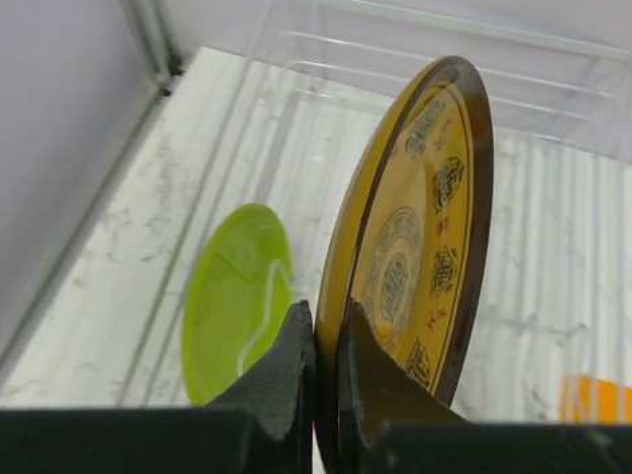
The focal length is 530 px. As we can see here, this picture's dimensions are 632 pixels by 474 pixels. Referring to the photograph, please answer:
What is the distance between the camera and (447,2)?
1.378 ft

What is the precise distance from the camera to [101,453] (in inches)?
1.29

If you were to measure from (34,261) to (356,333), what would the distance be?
0.452 meters

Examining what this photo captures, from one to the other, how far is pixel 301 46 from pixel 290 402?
1.588 feet

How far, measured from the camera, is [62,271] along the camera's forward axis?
471 mm

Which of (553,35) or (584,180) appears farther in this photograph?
(584,180)

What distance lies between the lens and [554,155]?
1.664 ft

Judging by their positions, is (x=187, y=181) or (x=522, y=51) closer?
(x=522, y=51)

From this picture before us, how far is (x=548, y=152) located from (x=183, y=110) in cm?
36.2

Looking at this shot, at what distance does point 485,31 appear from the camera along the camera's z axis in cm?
42.8

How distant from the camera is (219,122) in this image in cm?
52.0

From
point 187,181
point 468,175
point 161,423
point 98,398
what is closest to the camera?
point 161,423

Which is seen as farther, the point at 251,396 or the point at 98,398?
the point at 98,398

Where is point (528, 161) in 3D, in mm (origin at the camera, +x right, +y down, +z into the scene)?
(206, -73, 504)

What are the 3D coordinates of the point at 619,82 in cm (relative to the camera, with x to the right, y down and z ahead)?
(25.3, -12.9, 42.9)

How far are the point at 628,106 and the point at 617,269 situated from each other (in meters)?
0.142

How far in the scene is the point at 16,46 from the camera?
39.7 cm

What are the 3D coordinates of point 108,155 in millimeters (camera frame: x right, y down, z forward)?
(-210, -83, 542)

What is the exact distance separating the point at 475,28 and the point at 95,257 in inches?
14.61

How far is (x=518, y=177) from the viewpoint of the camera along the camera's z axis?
49.5cm

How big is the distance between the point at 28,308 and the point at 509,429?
0.508m

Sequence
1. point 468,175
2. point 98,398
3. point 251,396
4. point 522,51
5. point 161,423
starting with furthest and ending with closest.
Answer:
point 522,51 → point 98,398 → point 468,175 → point 251,396 → point 161,423

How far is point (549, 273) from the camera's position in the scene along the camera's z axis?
1.482 ft
